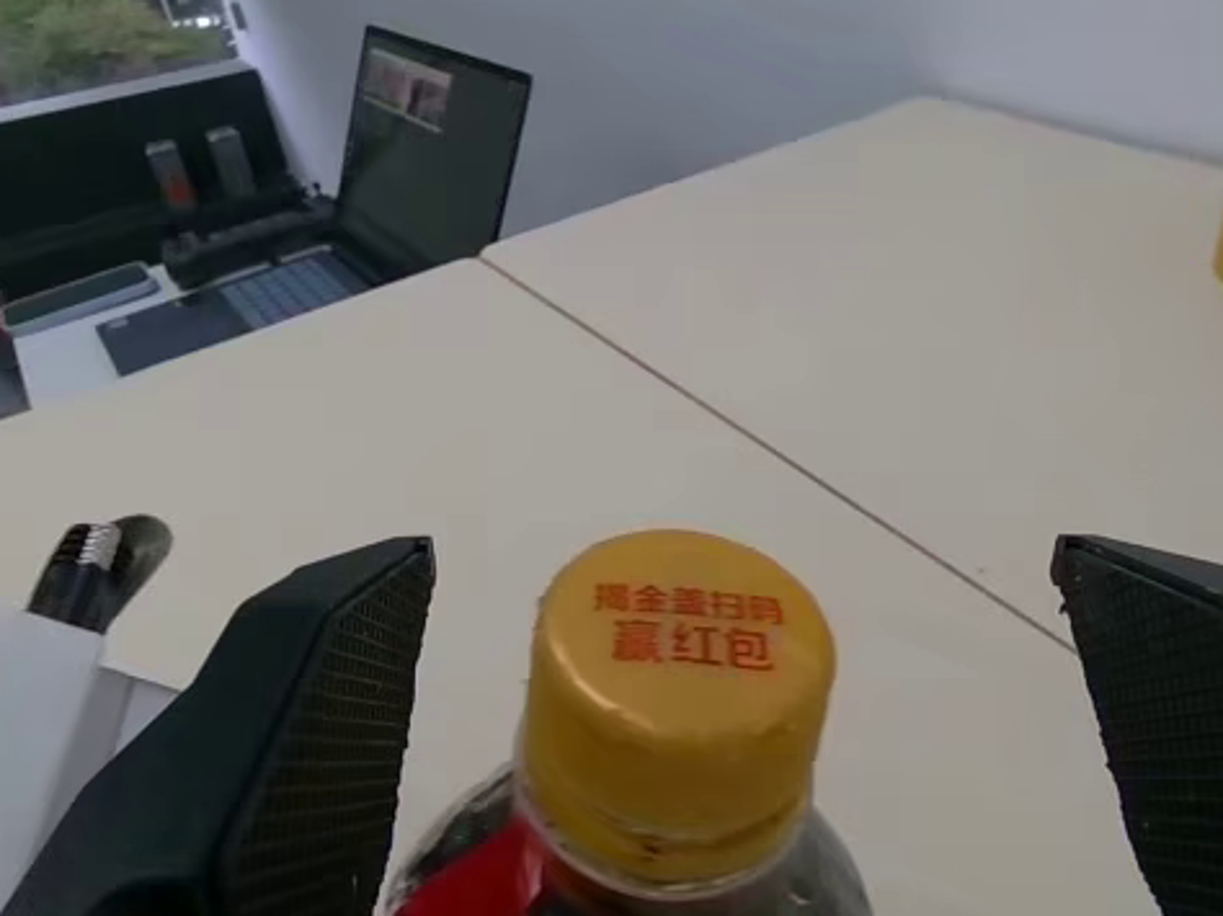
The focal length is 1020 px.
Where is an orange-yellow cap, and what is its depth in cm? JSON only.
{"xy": [685, 659], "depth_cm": 9.2}
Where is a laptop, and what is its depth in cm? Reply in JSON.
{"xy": [437, 117], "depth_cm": 88.2}
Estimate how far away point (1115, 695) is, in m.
0.09
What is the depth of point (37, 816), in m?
0.10
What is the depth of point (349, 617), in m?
0.08
